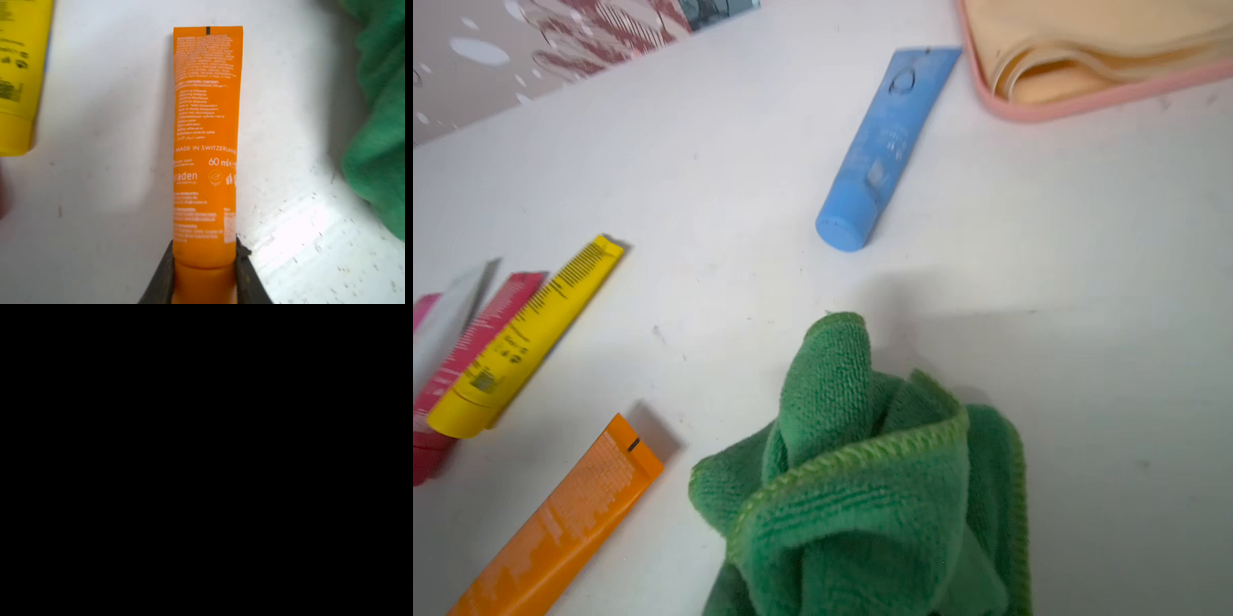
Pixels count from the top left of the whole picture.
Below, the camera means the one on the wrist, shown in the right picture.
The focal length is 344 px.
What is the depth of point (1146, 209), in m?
0.140
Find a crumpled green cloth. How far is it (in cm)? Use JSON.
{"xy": [865, 482], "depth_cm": 6.4}
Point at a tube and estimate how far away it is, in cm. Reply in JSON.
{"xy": [565, 523], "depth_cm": 15.8}
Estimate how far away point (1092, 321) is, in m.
0.135
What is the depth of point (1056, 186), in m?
0.153
